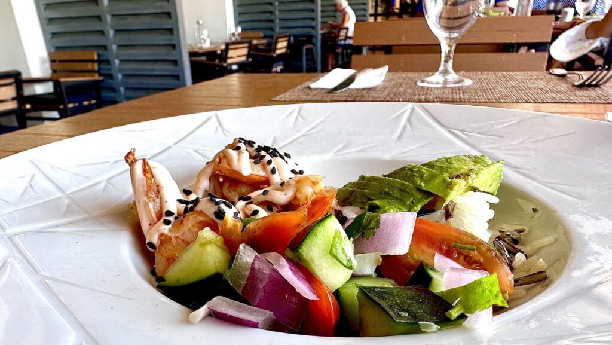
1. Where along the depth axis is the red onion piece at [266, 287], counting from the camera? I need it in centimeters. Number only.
17.0
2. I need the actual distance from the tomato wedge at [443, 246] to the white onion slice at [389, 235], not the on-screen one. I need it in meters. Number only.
0.024
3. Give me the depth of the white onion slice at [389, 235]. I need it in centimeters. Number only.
19.8
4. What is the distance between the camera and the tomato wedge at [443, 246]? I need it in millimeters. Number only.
204
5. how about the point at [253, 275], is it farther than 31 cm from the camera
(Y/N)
N
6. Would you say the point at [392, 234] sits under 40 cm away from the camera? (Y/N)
Y
